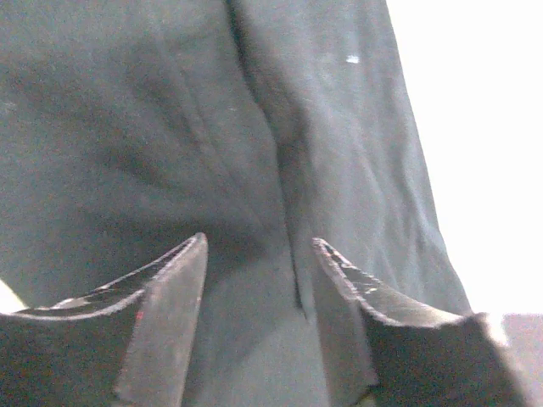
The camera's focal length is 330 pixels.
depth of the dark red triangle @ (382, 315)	Can't see any dark red triangle.
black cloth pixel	(170, 128)
